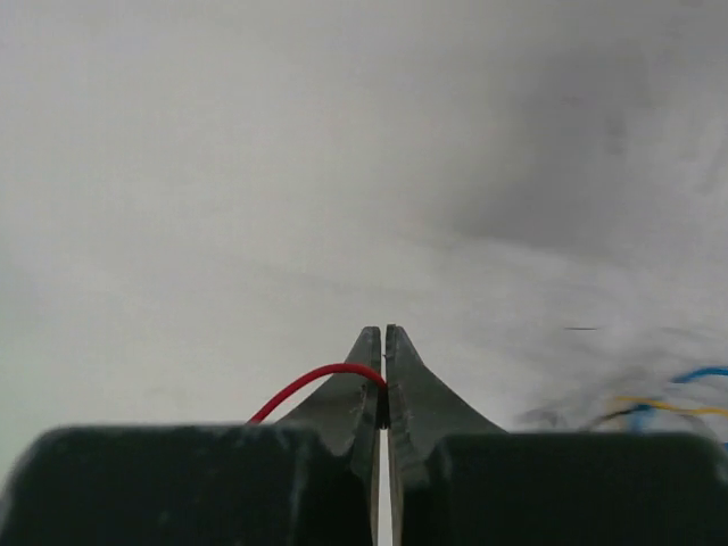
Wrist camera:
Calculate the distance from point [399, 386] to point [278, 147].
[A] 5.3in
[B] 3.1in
[A] 5.3in

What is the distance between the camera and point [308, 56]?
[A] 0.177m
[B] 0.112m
[A] 0.177m

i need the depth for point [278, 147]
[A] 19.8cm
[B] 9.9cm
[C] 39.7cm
[A] 19.8cm

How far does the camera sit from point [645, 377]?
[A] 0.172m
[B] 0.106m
[A] 0.172m

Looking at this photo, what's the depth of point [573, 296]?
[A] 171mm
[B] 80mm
[A] 171mm

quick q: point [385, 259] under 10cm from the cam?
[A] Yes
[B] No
[B] No

